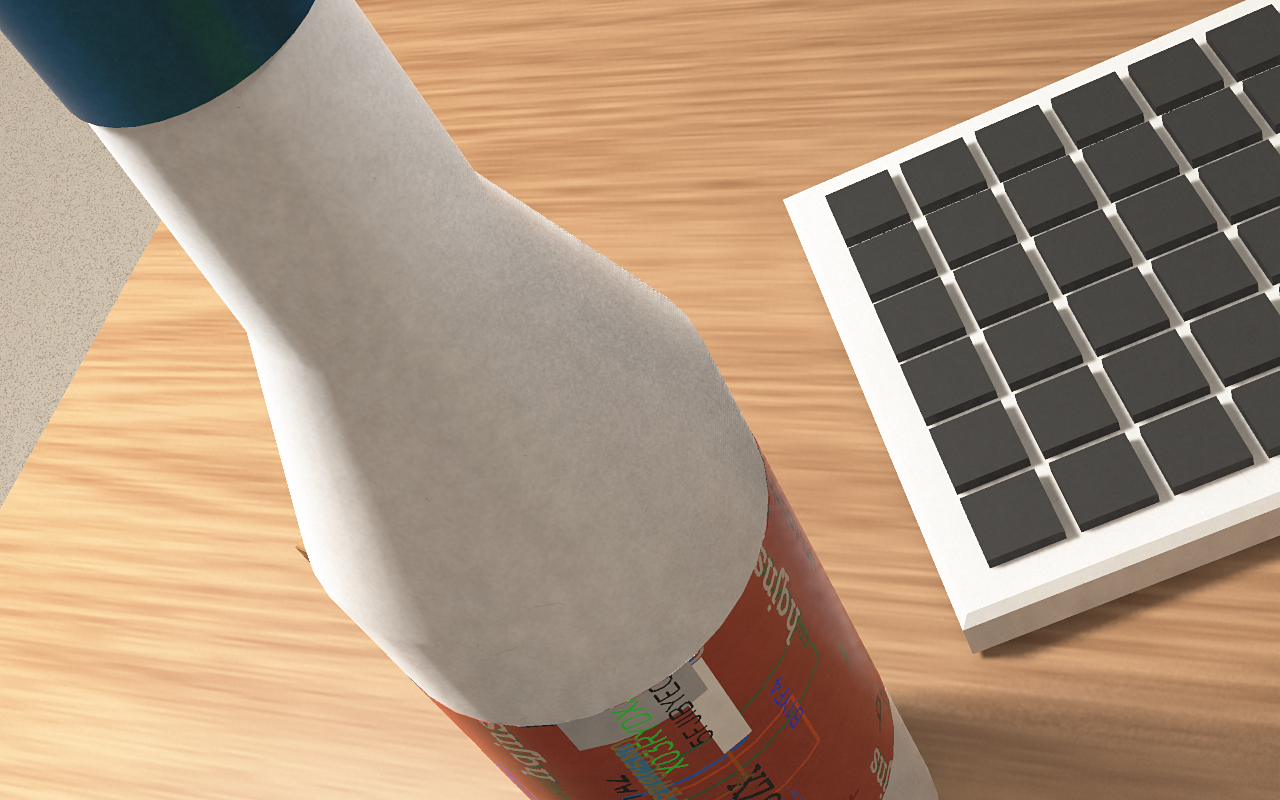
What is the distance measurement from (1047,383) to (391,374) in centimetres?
19.6

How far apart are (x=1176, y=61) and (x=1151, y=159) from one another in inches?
1.19

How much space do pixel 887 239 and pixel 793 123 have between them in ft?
0.23

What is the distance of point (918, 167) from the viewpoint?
1.283 feet

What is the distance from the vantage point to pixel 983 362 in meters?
0.35

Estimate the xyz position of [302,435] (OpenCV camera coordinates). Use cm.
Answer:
(-3.9, 0.4, 19.2)

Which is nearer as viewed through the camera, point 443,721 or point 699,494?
point 699,494

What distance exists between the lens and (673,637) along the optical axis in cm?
21.3

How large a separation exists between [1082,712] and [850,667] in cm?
7.8

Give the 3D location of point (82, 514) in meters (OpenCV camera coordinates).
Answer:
(-0.151, 0.031, 0.448)

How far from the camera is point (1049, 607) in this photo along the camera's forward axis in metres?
0.32

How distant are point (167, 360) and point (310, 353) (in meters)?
0.31

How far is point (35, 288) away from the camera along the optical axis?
1632mm

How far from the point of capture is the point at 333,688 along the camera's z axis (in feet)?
1.26

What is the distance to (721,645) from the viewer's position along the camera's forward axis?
0.22m

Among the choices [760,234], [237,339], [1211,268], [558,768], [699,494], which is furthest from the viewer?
[237,339]

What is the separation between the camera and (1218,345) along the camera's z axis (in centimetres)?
33.4

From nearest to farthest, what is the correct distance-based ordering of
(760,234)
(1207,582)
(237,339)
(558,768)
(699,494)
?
(699,494) < (558,768) < (1207,582) < (760,234) < (237,339)

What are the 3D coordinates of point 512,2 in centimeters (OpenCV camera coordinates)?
(-4.0, -12.4, 51.6)

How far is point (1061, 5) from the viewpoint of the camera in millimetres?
431

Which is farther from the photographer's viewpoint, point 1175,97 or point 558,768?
point 1175,97

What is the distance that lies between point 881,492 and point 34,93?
5.557 ft
